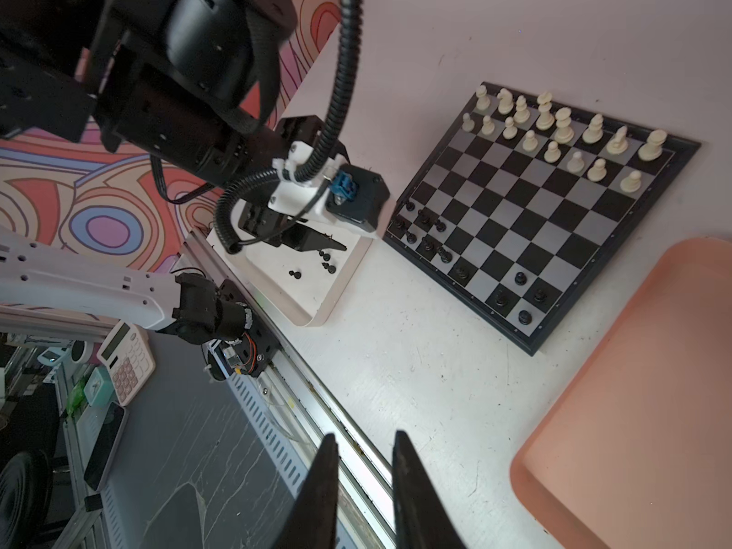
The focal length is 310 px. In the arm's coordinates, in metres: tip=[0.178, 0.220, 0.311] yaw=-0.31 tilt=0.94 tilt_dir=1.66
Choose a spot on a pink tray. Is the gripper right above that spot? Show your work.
Pink tray: at (699, 404)
Going straight down, the gripper lands at: (486, 415)
Gap right in the image ≈ 0.174 m
Gap up in the image ≈ 0.010 m
Image right, in the arm's axes = (cos(yaw), sin(yaw)) = (cos(-0.31), sin(-0.31)) = (0.952, -0.305)
Image up, in the arm's axes = (-sin(yaw), cos(yaw)) = (0.305, 0.952)
Move = gap right × image right + gap up × image up = 0.174 × (0.952, -0.305) + 0.010 × (0.305, 0.952) = (0.169, -0.044) m
New position = tip + move = (0.178, 0.220) + (0.169, -0.044) = (0.347, 0.176) m
Length of the move = √(0.169² + (-0.044)²) = 0.175 m
Lined up (within 0.02 m)? 0.175 ≥ 0.02, so no
